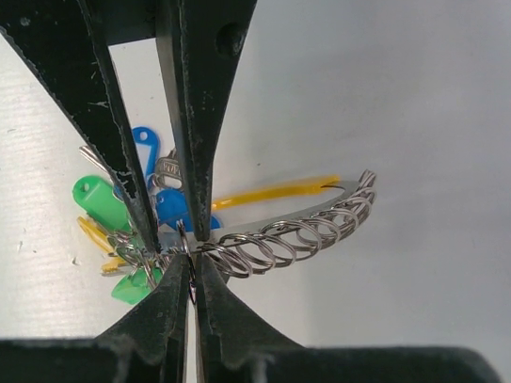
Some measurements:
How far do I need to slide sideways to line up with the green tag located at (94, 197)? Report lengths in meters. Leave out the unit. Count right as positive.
-0.064
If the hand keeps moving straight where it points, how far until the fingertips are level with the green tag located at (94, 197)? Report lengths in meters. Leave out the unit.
0.095
